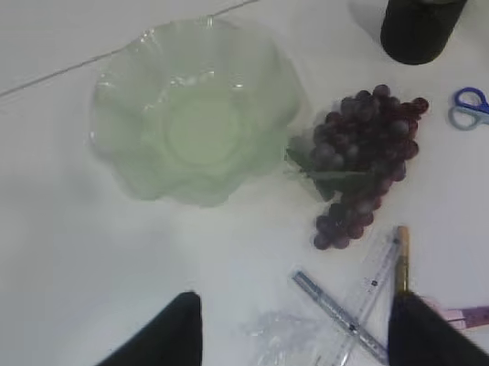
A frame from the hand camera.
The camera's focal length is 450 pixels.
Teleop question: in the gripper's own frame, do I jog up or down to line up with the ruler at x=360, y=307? Down.
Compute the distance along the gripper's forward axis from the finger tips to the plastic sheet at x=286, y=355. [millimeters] Approx. 270 mm.
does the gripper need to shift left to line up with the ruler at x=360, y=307 No.
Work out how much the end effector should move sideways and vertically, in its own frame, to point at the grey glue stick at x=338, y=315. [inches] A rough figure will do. Right: 2 in; down: 8 in.
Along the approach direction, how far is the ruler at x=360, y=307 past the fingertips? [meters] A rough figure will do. Approx. 0.30 m.
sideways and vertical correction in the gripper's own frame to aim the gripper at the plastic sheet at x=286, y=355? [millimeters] Left: 6 mm; down: 235 mm.
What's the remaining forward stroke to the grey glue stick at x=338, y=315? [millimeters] Approx. 286 mm.
